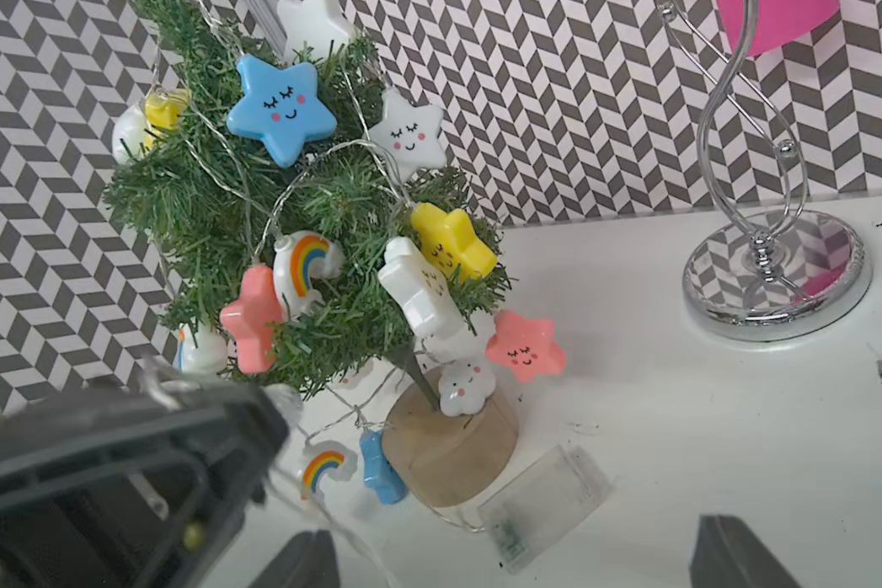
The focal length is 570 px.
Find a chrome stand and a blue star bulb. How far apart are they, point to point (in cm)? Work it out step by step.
Chrome stand: pixel (778, 273), depth ≈ 46.2 cm
Blue star bulb: pixel (279, 112), depth ≈ 32.2 cm
Difference in the image plane ≈ 37.7 cm
Depth difference = 46.2 - 32.2 = 14.0 cm
Straight-line distance = √(difference in the image plane² + depth difference²) = √(37.7² + 14.0²) = 40.2 cm
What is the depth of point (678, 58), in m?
0.554
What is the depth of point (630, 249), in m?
0.608
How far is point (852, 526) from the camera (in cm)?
30.9
